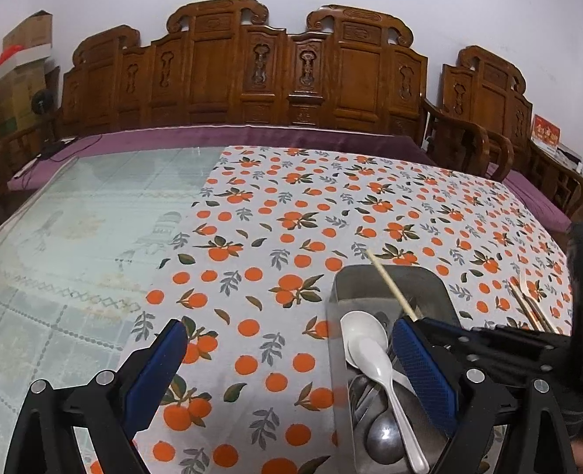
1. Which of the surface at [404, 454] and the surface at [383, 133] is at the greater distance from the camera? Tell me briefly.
My answer is the surface at [383, 133].
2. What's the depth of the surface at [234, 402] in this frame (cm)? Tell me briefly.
Depth: 19.9 centimetres.
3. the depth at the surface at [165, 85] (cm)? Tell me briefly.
The surface at [165, 85] sits about 110.8 centimetres away.
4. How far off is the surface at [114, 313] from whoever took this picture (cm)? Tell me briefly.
Its depth is about 25.8 centimetres.
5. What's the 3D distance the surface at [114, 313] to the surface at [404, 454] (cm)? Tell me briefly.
About 33.5 centimetres.
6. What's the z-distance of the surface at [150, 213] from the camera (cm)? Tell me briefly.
It's roughly 41.4 centimetres from the lens.
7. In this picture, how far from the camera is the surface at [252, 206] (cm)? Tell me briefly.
The depth is 43.4 centimetres.
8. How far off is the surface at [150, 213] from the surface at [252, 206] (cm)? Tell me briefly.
That's roughly 17.6 centimetres.
